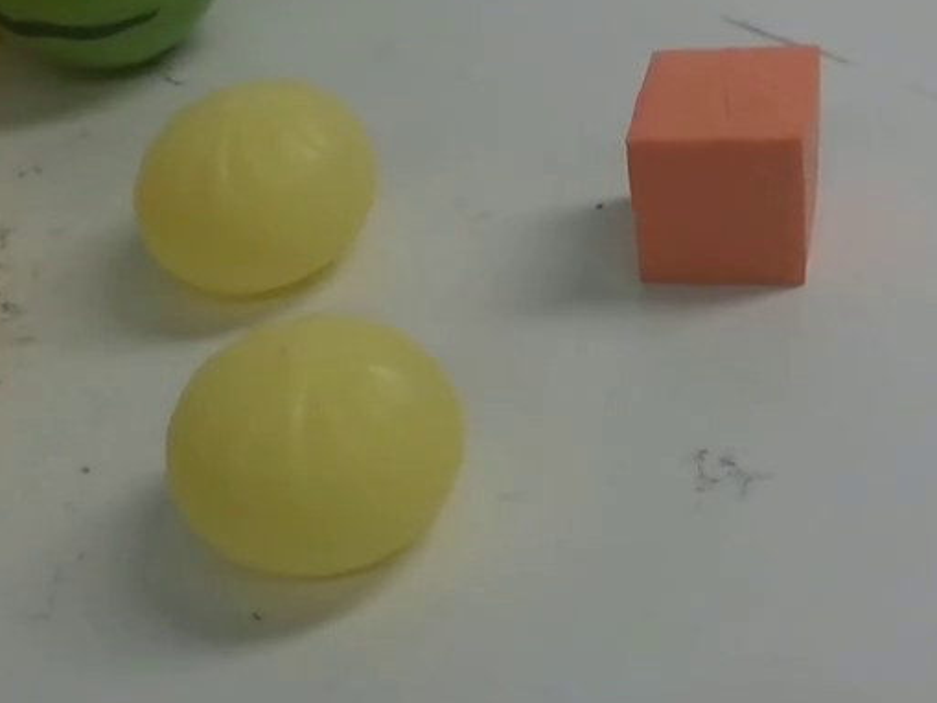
[request] Is the width of the orange cube at <722, 131> over 2.5 cm? (Y/N)
[reply] Y
[request] Which horizontal direction must the orange cube at <722, 131> itself travel to be centred in the picture?
[reply] left
